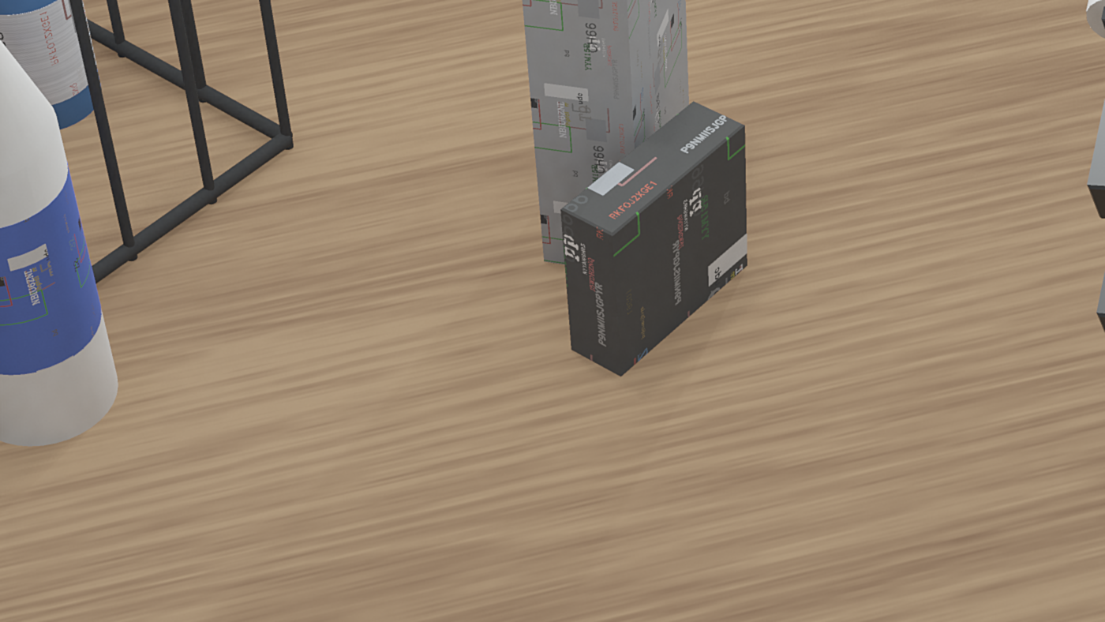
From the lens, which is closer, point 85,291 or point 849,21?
point 85,291

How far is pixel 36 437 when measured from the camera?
43.42 inches

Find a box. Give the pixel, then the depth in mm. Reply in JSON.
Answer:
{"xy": [655, 237], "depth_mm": 1089}

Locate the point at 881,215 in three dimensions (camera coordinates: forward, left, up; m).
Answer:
(1.178, -0.141, 0.041)

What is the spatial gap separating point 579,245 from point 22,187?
21.7cm

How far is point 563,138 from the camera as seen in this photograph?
1.118 metres

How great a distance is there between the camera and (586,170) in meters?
1.126

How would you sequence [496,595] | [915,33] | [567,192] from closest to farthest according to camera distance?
[496,595] → [567,192] → [915,33]

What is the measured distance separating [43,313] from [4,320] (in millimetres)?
15

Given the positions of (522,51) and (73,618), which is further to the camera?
(522,51)

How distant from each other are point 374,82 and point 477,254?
13.2 cm

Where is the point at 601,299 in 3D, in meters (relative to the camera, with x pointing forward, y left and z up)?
(1.092, -0.019, 0.005)

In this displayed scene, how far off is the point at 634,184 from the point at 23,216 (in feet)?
0.778

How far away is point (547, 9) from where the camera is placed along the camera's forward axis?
107.4cm

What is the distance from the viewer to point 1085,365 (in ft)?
3.623

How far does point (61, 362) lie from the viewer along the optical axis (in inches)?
42.59

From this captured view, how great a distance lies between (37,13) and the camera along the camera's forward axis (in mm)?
1211

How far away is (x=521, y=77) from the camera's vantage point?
1.263 meters
